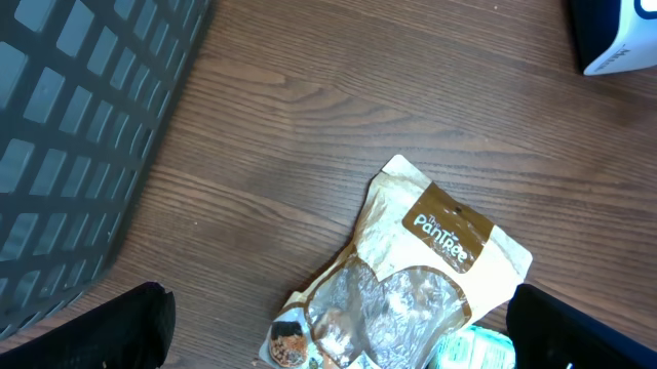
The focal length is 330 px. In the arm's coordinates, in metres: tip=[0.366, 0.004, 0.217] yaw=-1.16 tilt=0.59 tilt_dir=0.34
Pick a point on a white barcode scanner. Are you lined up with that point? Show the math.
White barcode scanner: pixel (614, 24)
Going straight down, the gripper lands at: (317, 251)
Error right in the picture ~ 0.261 m
Error up in the picture ~ 0.205 m
Picture right, in the arm's axes = (cos(yaw), sin(yaw)) = (cos(-1.16), sin(-1.16)) = (0.399, -0.917)
Picture up, in the arm's axes = (-sin(yaw), cos(yaw)) = (0.917, 0.399)
Move = error right * picture right + error up * picture up = 0.261 * (0.399, -0.917) + 0.205 * (0.917, 0.399) = (0.292, -0.158) m
New position = tip + move = (0.366, 0.004) + (0.292, -0.158) = (0.658, -0.154) m
Length of the move = sqrt(0.292**2 + (-0.158)**2) = 0.332 m
Lined up (within 0.02 m)? 0.332 >= 0.02, so no
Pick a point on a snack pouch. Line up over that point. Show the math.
Snack pouch: pixel (429, 265)
Going straight down, the gripper lands at: (317, 251)
Error right in the picture ~ 0.095 m
Error up in the picture ~ -0.010 m
Picture right, in the arm's axes = (cos(yaw), sin(yaw)) = (cos(-1.16), sin(-1.16)) = (0.399, -0.917)
Picture up, in the arm's axes = (-sin(yaw), cos(yaw)) = (0.917, 0.399)
Move = error right * picture right + error up * picture up = 0.095 * (0.399, -0.917) + (-0.010) * (0.917, 0.399) = (0.029, -0.091) m
New position = tip + move = (0.366, 0.004) + (0.029, -0.091) = (0.395, -0.087) m
Length of the move = sqrt(0.029**2 + (-0.091)**2) = 0.096 m
Lined up before moving (within 0.02 m)? 0.096 >= 0.02, so no
